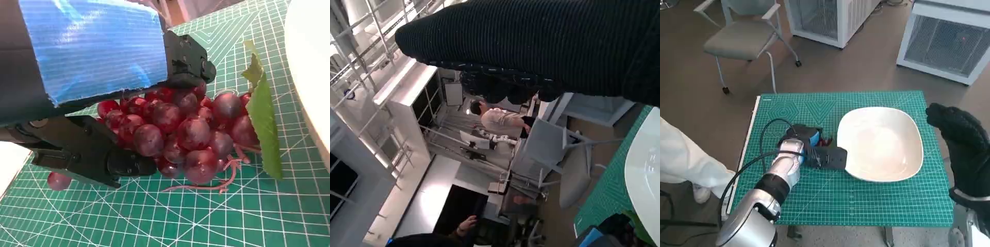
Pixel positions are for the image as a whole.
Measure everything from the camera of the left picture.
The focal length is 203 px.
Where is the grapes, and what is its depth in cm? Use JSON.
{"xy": [185, 129], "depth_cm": 9.6}
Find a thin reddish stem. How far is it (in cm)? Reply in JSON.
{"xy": [226, 183], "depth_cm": 12.9}
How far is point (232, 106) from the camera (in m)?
0.12
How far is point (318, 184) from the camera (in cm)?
10.7
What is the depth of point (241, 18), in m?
0.25
